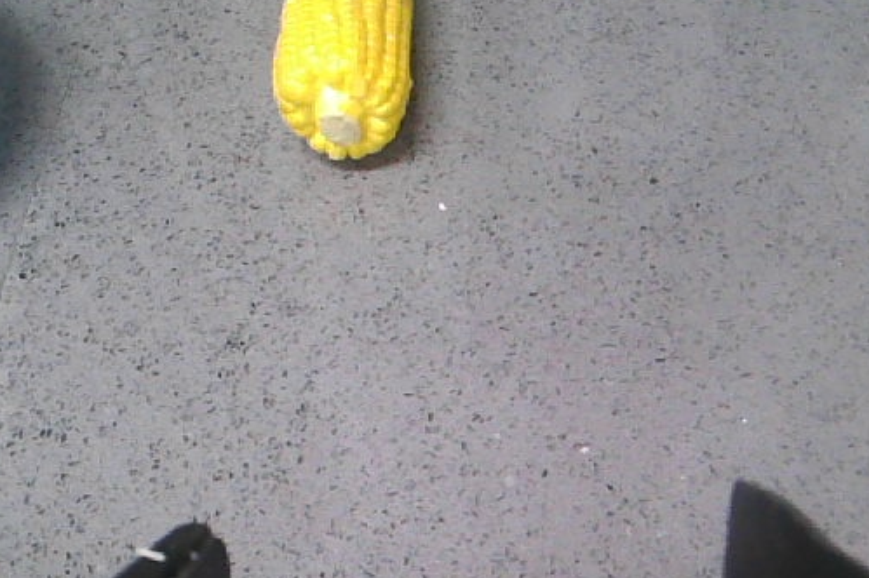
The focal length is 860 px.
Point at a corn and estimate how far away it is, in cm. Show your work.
Location: (342, 53)
Edge pixels: (276, 53), (408, 53)
Span in the image = 408 - 276 = 132 px
Real span: about 4.9 cm
Distance from the camera = focal length * real span / span in the image = 860 * 4.9 / 132 = 31.9 cm
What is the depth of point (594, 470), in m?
0.269
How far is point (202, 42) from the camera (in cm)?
37.5
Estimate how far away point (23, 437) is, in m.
0.273
